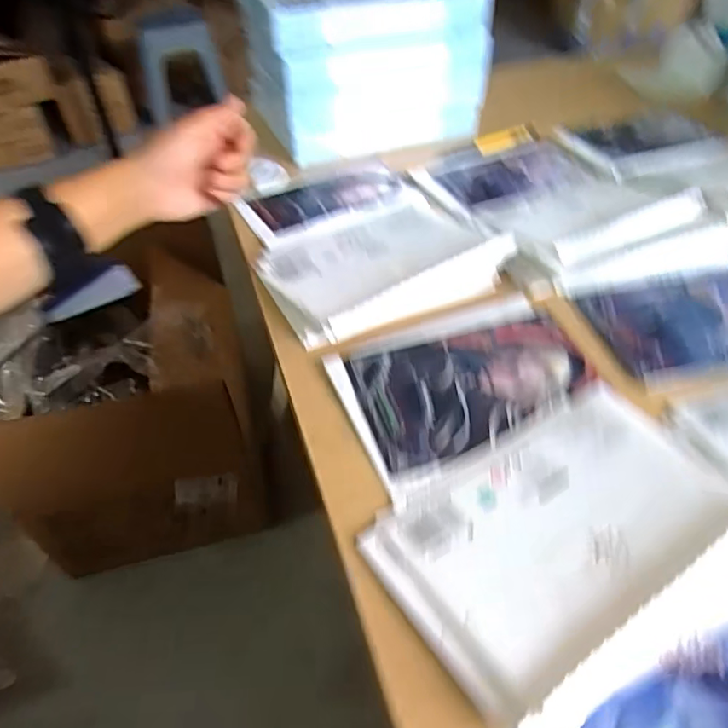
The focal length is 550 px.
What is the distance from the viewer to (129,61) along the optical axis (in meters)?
2.451

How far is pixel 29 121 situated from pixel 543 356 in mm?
2525

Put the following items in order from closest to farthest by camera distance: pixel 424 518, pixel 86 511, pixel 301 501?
pixel 424 518
pixel 86 511
pixel 301 501

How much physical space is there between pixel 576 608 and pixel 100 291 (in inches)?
15.18

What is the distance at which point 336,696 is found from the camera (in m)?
0.836

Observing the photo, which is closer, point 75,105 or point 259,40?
point 259,40

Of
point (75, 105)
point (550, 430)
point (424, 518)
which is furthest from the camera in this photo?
point (75, 105)

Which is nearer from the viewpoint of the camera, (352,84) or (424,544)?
(424,544)

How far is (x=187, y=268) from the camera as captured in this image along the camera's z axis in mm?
1200

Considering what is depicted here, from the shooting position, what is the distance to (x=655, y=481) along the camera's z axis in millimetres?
319

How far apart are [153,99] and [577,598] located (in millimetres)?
2805

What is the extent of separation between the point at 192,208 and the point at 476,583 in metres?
0.377

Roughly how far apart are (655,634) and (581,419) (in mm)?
139

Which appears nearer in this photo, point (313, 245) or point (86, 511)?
point (313, 245)

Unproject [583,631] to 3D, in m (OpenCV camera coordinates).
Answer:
(0.100, 0.122, 0.252)

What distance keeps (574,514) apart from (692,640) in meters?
0.077

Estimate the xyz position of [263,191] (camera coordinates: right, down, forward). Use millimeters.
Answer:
(-112, -193, 615)

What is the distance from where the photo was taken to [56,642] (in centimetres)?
96.6

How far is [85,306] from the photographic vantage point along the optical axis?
0.425m

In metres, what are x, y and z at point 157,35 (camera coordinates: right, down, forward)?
(-0.810, -1.288, 2.158)

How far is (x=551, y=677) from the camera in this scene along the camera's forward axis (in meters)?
0.238

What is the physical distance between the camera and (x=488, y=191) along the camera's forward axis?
2.000 feet

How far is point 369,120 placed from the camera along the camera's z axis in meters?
0.642
